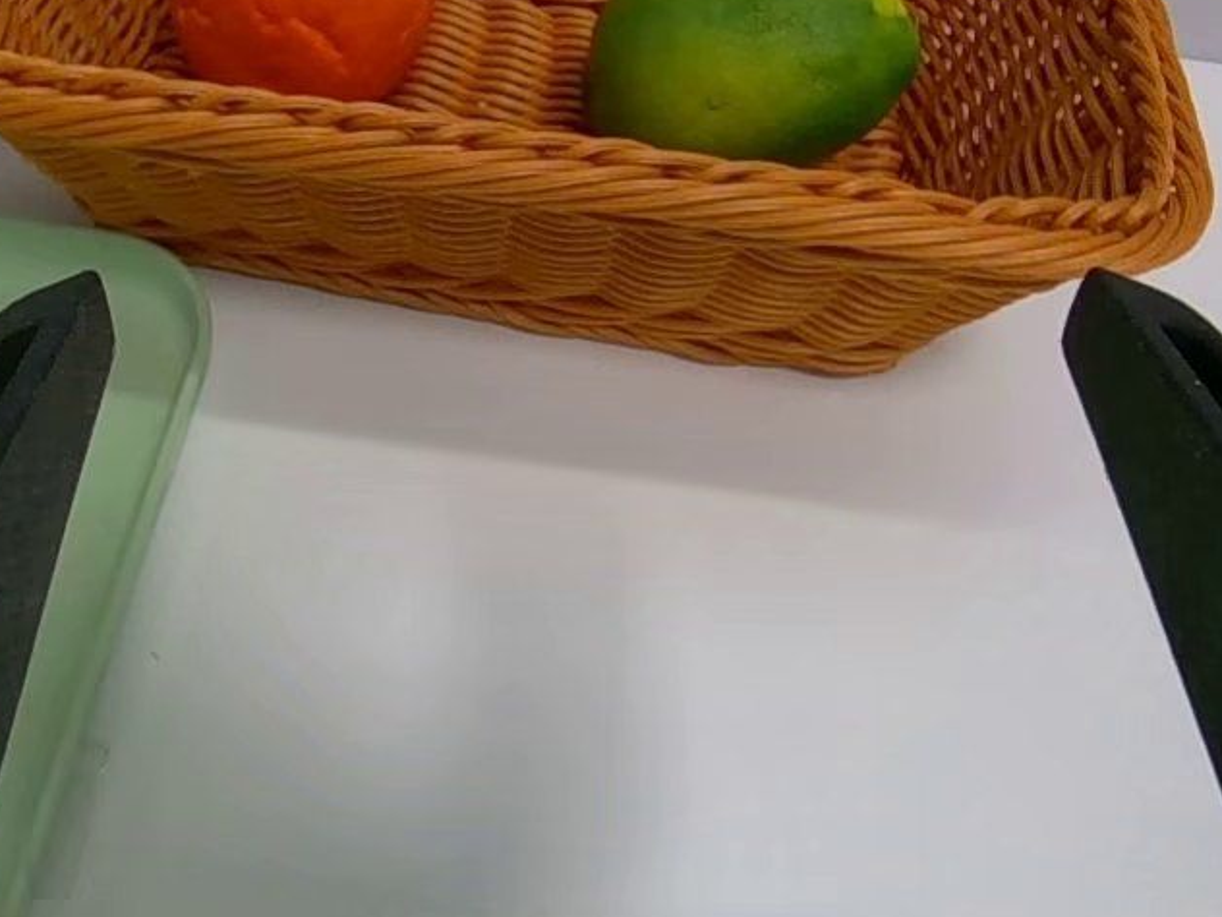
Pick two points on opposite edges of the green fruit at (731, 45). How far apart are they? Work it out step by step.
Physical size ≈ 8.2 cm
Edges: (596, 33), (918, 62)
Apparent size = sqrt((918 - 596)^2 + (62 - 33)^2) = 323 px
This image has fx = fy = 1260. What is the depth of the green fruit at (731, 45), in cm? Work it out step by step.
Distance from the camera = focal length * physical size / apparent size = 1260 * 8.2 / 323 = 32.0 cm
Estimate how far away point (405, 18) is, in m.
0.334
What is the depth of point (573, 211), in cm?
25.9
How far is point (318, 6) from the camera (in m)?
0.317
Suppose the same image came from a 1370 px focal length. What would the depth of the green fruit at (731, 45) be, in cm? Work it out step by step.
Distance from the camera = focal length * physical size / apparent size = 1370 * 8.2 / 323 = 34.8 cm
